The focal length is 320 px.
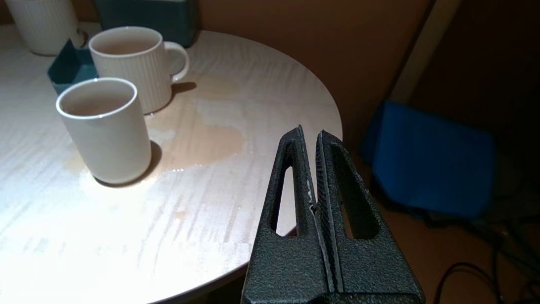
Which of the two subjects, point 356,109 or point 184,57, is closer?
point 184,57

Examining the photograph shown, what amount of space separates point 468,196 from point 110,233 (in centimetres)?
66.5

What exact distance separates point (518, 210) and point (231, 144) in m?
0.633

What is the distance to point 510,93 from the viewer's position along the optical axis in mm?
695

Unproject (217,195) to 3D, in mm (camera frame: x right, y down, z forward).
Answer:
(-60, 49, 365)

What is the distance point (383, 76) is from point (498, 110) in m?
0.286

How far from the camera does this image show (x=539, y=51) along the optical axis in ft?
2.031

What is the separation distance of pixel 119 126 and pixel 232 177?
0.134m

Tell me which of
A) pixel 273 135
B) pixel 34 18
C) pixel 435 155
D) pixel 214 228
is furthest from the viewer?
pixel 435 155

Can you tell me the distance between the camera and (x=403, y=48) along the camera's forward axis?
72.7 centimetres

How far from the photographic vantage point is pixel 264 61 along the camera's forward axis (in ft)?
1.998

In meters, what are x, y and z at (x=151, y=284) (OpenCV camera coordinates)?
(-0.105, 0.118, 0.287)

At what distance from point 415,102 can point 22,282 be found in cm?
81.3

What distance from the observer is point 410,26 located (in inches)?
27.22

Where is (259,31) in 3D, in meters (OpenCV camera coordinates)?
(-0.023, -0.270, 0.715)

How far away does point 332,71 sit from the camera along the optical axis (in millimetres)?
781

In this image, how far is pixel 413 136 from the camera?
0.691 m

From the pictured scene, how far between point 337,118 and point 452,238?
390mm

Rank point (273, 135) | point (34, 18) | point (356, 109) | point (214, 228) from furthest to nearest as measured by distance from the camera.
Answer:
point (356, 109), point (34, 18), point (273, 135), point (214, 228)

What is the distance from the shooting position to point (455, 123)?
700mm

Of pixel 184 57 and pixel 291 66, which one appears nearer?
pixel 184 57

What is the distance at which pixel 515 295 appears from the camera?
547 millimetres

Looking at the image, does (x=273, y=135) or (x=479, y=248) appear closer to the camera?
(x=273, y=135)
